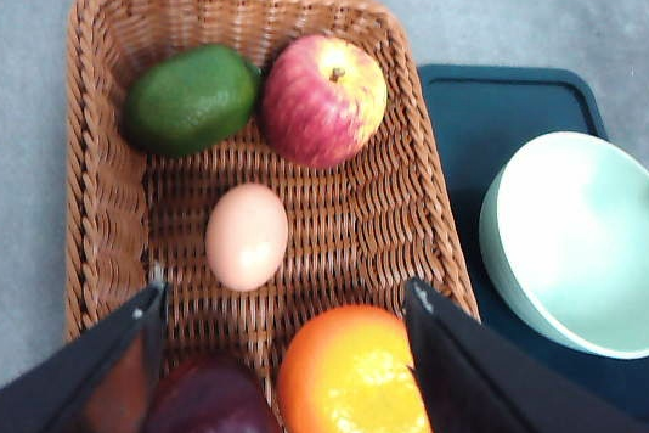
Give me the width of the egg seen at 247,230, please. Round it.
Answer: around 0.04 m
